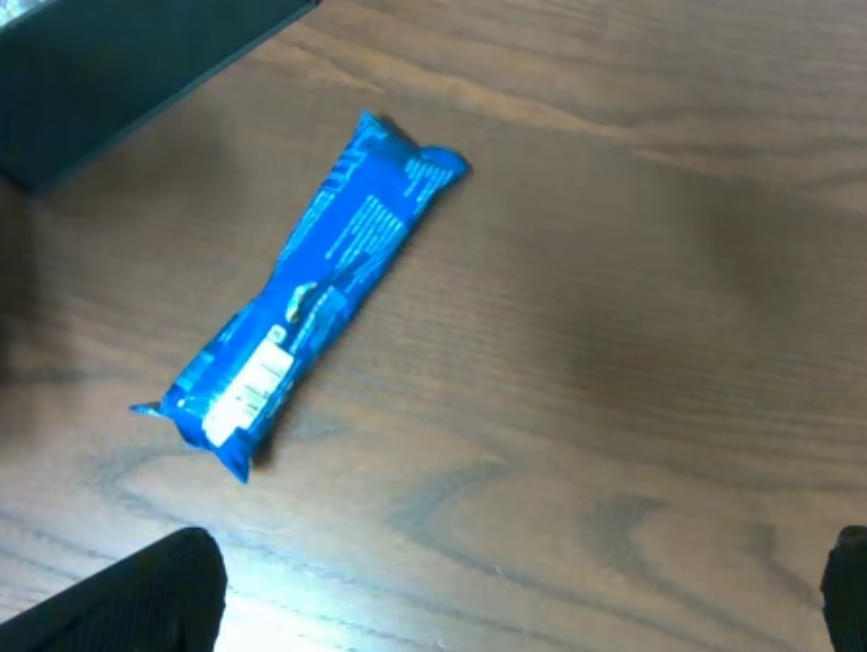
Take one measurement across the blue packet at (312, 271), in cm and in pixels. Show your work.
Real span ≈ 16.7 cm
Edge pixels: (190, 443), (407, 139)
Span in the image = √((407 − 190)² + (443 − 139)²) = 374 px
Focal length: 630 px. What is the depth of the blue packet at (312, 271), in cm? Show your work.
Depth = focal length × real span ÷ span in the image = 630 × 16.7 ÷ 374 = 28.1 cm
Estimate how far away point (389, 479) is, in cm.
29.9
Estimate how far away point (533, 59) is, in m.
0.357
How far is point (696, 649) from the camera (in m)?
0.294
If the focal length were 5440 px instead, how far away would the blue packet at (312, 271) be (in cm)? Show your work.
Depth = focal length × real span ÷ span in the image = 5440 × 16.7 ÷ 374 = 242.9 cm
